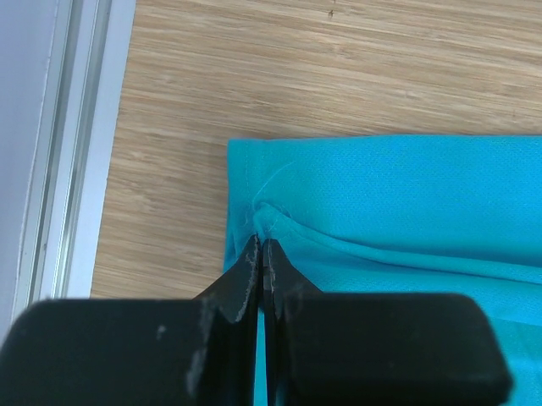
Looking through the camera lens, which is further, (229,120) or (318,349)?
(229,120)

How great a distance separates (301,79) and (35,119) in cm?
19.3

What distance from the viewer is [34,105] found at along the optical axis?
0.23 m

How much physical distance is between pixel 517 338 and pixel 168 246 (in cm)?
19.2

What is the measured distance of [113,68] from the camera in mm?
198

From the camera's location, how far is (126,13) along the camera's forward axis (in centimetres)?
19.3

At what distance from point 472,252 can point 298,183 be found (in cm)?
9.9

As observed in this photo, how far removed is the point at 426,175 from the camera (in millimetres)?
173

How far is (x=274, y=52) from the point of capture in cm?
18.0

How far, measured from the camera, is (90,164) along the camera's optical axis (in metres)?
0.20

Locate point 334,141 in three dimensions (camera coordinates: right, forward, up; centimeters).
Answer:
(3.3, 17.5, 3.3)

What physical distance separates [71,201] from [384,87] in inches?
7.86

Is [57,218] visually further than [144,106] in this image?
Yes

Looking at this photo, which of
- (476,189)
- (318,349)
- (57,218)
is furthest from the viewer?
(57,218)

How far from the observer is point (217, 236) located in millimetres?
187

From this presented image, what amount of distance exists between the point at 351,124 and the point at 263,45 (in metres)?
0.06

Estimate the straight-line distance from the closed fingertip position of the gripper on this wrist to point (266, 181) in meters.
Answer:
0.04

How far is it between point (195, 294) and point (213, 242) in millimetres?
32

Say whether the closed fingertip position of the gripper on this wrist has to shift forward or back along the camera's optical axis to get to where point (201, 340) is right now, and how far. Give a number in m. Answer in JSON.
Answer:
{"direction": "back", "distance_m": 0.116}

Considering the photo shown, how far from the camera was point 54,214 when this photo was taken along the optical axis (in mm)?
212

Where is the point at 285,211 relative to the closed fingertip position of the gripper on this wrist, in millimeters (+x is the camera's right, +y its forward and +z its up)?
(11, 28, 14)

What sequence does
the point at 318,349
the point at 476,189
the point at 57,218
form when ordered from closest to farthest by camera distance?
1. the point at 318,349
2. the point at 476,189
3. the point at 57,218

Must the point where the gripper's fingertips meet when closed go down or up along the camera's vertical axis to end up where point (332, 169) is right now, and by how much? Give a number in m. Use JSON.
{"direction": "up", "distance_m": 0.037}

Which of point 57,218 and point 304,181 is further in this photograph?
point 57,218

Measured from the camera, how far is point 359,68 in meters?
0.18

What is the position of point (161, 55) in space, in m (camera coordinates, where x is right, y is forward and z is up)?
(-0.062, 0.185, 0.084)

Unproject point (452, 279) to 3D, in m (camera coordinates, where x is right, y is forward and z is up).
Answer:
(0.094, 0.172, -0.039)
